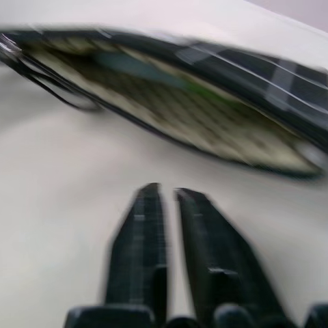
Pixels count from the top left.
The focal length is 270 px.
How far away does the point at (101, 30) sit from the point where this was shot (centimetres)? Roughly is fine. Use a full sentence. The distance from the camera to the point at (101, 30) is 14 cm.
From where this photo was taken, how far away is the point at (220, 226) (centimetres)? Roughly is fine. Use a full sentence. The point at (220, 226) has a depth from the camera of 7 cm.
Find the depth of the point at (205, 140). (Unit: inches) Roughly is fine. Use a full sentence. Along the camera's viewing axis, the point at (205, 140) is 6 in out.
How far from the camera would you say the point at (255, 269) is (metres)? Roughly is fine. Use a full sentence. From where the picture was taken, the point at (255, 269) is about 0.06 m away.
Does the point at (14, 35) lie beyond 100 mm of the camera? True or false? True.
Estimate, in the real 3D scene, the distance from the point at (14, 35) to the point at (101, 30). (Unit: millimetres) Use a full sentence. The actual distance between the point at (14, 35) and the point at (101, 30) is close to 60 mm.
